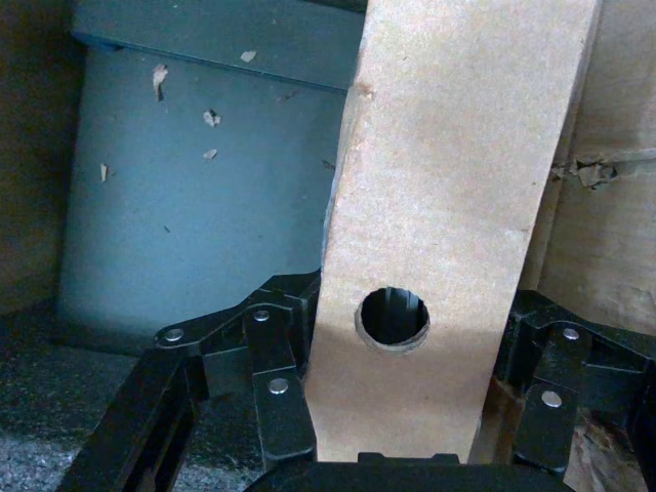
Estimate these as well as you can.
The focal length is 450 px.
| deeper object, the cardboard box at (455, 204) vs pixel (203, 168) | Pixel (203, 168) |
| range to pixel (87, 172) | 10.5 inches |
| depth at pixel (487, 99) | 4.3 inches |
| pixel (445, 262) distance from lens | 4.6 inches |
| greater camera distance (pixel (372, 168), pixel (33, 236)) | Pixel (33, 236) |
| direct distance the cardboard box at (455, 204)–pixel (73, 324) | 10.1 inches |
